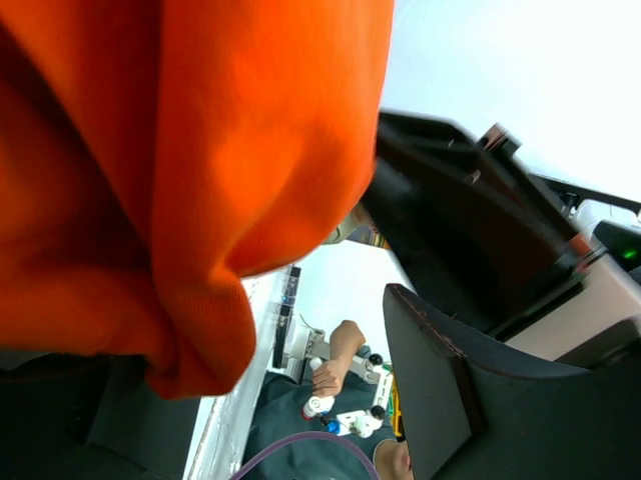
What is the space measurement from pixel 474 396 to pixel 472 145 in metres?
0.163

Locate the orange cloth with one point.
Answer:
(150, 150)

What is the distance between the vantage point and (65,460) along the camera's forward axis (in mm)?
64

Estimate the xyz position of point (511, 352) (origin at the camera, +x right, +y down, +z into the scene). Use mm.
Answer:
(41, 22, 81)

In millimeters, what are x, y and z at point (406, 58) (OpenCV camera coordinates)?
(187, -393, 812)

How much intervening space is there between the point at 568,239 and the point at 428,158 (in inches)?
2.61

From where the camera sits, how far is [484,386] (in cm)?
6.1

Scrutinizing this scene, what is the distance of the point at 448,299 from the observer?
175 mm

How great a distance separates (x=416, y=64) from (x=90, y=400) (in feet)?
2.928

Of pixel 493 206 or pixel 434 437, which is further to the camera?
pixel 493 206

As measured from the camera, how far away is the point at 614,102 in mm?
804

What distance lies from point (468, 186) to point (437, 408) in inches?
4.10

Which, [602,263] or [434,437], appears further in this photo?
[602,263]

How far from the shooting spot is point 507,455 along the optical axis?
60mm

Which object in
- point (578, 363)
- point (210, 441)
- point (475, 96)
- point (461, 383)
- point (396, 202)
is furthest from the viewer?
point (475, 96)

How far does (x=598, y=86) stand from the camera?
0.793m

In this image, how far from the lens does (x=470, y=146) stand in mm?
198

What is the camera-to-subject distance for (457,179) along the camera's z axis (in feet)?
0.539
